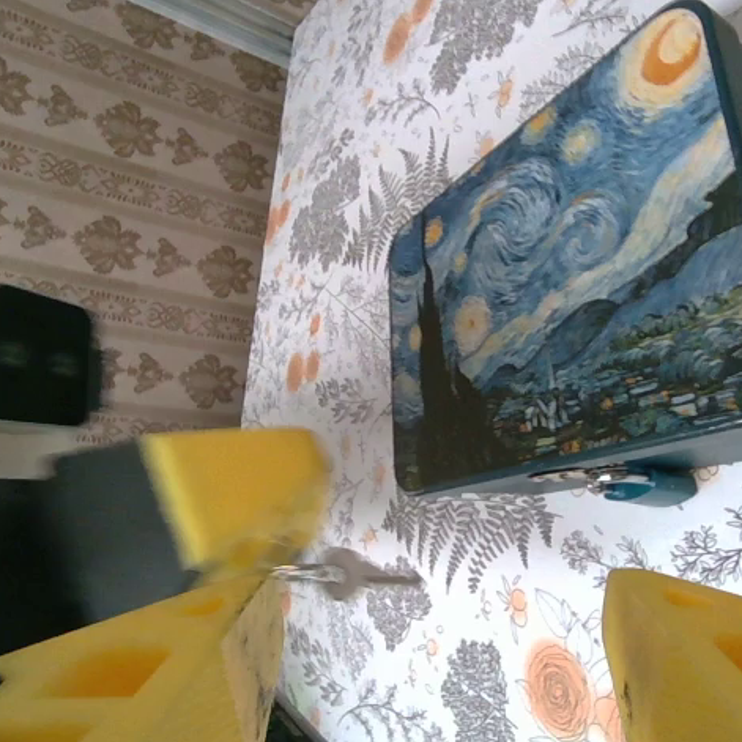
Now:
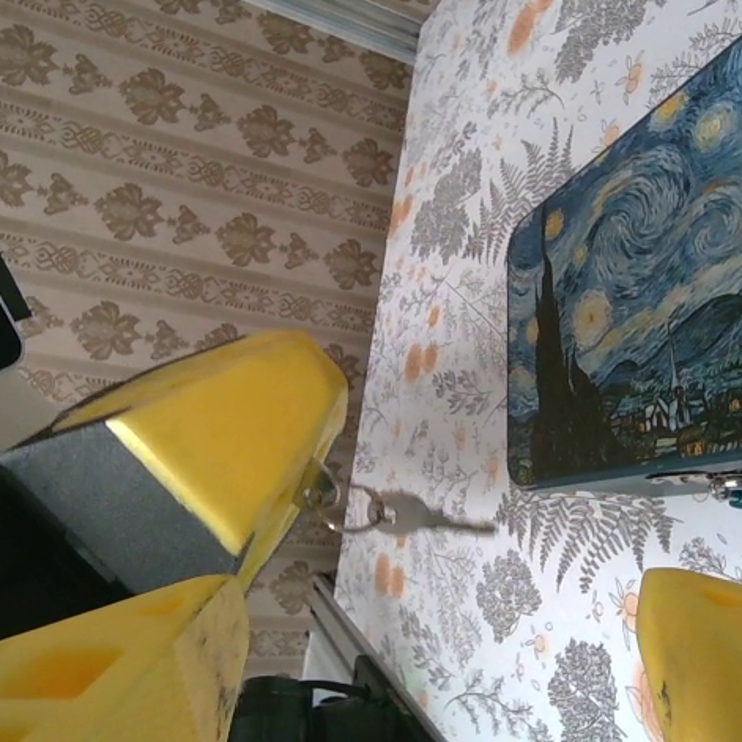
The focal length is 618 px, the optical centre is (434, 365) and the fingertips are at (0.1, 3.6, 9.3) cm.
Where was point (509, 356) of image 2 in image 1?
[393, 363]
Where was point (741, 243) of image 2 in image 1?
[607, 251]
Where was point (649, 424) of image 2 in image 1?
[530, 425]
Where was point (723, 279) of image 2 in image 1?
[593, 285]
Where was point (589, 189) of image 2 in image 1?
[467, 198]
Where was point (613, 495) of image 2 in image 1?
[497, 495]
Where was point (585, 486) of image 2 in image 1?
[470, 488]
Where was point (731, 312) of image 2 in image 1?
[601, 316]
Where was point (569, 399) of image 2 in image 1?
[453, 403]
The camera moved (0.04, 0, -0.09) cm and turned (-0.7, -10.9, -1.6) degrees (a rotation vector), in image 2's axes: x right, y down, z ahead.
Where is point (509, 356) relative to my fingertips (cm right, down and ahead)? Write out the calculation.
Same point in image 1: (393, 363)
Lens distortion: small
With the camera's turn undone = (393, 363) rotated by (0.7, 10.9, 1.6) degrees = (511, 356)
Parallax in x = 511 − 509 = 2 px, too small to triangulate
Depth by eye ≈ 28.5 cm
Right of the camera = (x − centre x) × depth ÷ focal length = (509 − 434) × 28.5 ÷ 618 = 3.5 cm
Down from the camera = (y − centre y) × depth ÷ focal length = (356 − 365) × 28.5 ÷ 618 = -0.4 cm
Offset = (right, down, depth) − fingertips = (3.5, -0.4, 28.5) − (0.1, 3.6, 9.3) = (3.4, -4.0, 19.2) cm
Between the fingers? no
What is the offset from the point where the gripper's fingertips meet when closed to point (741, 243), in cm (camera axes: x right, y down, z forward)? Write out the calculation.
Same point in image 1: (607, 251)
Lens distortion: small
With the camera's turn undone = (607, 251) rotated by (0.7, 10.9, 1.6) degrees = (747, 241)
Parallax in x = 747 − 741 = 6 px, too small to triangulate
Depth by eye ≈ 17.5 cm
Right of the camera = (x − centre x) × depth ÷ focal length = (741 − 434) × 17.5 ÷ 618 = 8.7 cm
Down from the camera = (y − centre y) × depth ÷ focal length = (243 − 365) × 17.5 ÷ 618 = -3.5 cm
Offset = (right, down, depth) − fingertips = (8.7, -3.5, 17.5) − (0.1, 3.6, 9.3) = (8.6, -7.1, 8.2) cm
Between the fingers? no
